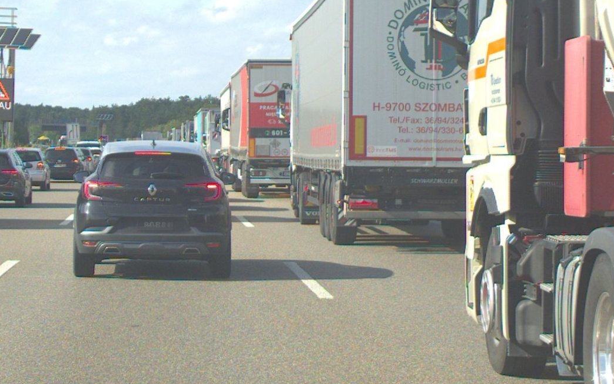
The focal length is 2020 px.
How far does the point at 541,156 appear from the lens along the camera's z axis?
1271cm

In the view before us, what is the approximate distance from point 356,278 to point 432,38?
19.9 feet

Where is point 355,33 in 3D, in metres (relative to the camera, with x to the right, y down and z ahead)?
(0.67, -2.17, 27.90)

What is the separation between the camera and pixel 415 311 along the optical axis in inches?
735

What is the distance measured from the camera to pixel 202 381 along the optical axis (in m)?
12.8

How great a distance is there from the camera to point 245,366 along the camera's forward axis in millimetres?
13967

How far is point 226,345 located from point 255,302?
4059 mm

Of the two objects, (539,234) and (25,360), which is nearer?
(539,234)

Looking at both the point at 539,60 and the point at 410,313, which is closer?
the point at 539,60

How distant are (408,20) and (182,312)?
1071cm

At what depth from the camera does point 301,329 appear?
16731 mm

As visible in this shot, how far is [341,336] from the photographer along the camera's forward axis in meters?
16.0

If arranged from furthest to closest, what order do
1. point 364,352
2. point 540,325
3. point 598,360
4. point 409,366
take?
point 364,352
point 409,366
point 540,325
point 598,360

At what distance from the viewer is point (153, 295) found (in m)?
20.0

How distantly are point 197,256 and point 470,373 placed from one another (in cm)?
882

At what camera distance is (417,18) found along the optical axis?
28.0 metres

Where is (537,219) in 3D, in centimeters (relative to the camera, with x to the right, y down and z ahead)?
(146, 18, 1285)

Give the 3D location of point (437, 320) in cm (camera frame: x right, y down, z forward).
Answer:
(114, 112, 1786)

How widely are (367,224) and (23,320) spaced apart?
13666 mm

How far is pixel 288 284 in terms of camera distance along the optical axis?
21.8 m

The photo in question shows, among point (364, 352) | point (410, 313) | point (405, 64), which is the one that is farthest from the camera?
point (405, 64)

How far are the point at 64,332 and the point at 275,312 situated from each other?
2.76m

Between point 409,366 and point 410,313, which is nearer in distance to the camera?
point 409,366
